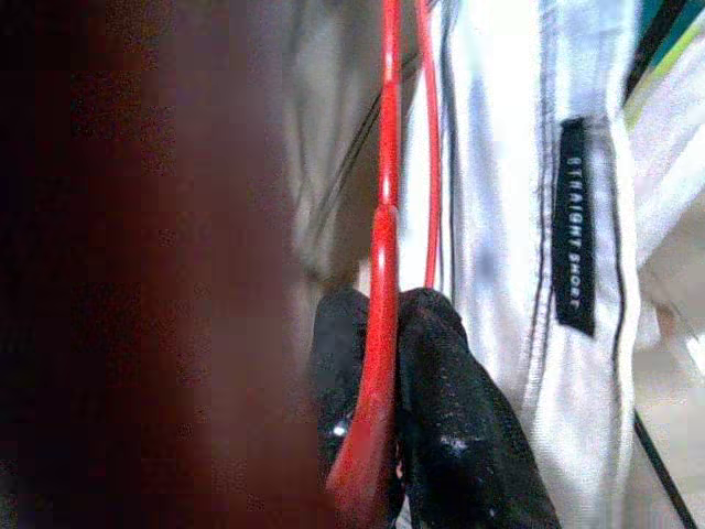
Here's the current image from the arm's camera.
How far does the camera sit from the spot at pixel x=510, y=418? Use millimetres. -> 69 mm
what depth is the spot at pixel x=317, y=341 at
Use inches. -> 3.3 in
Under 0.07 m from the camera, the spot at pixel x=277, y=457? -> no
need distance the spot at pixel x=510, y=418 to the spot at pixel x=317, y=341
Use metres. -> 0.035 m
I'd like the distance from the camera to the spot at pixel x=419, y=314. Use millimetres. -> 76 mm
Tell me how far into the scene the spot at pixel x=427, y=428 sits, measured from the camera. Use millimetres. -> 60 mm
